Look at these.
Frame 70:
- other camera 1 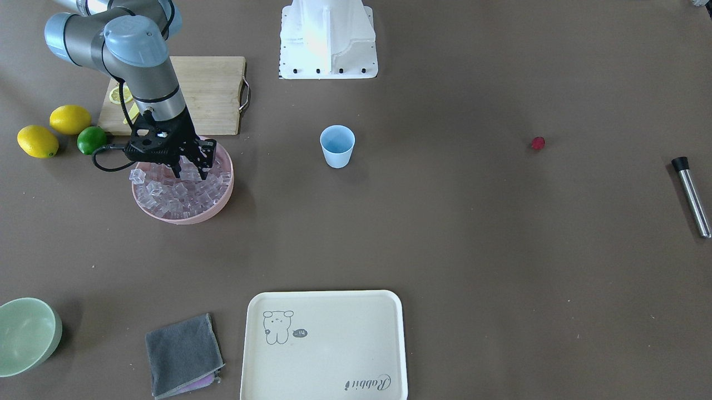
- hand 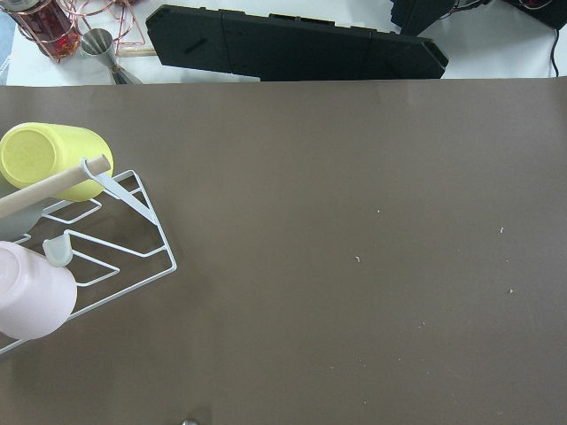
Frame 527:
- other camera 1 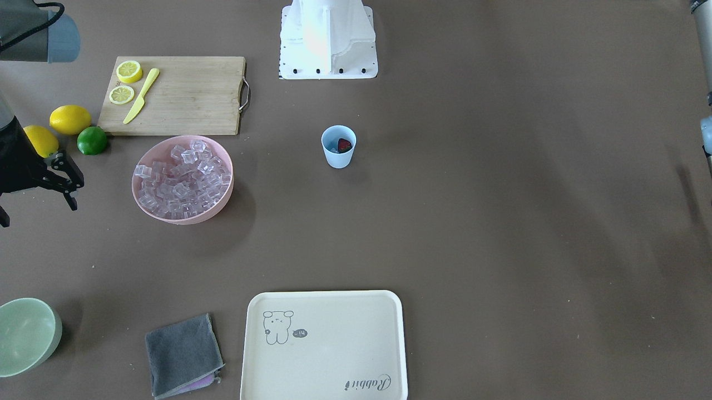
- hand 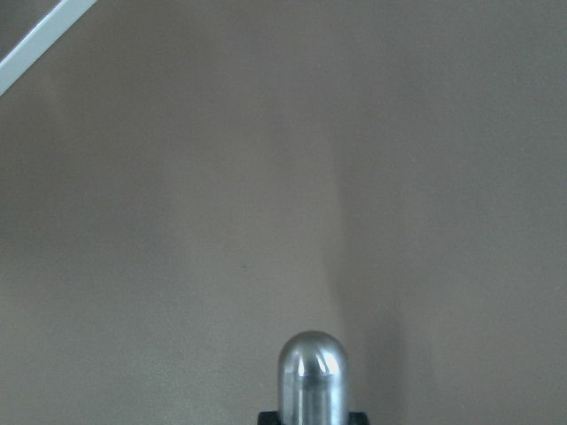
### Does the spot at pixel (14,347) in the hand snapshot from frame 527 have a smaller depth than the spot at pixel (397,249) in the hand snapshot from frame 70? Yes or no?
Yes.

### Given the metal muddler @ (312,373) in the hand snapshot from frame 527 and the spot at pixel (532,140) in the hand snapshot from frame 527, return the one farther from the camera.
spot at pixel (532,140) in the hand snapshot from frame 527

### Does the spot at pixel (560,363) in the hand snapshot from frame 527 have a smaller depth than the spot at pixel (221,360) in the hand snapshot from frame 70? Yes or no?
Yes.

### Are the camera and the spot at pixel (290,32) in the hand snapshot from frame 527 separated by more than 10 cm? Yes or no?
Yes.

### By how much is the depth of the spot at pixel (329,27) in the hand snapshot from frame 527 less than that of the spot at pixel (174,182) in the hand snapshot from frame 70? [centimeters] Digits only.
33.4

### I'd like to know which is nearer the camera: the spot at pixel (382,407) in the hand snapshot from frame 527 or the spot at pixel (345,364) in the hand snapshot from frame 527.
spot at pixel (345,364) in the hand snapshot from frame 527

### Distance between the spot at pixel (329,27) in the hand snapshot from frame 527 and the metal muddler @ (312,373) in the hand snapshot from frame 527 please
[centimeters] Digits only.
13.3

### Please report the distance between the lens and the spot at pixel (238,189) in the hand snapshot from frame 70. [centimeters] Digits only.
49.8

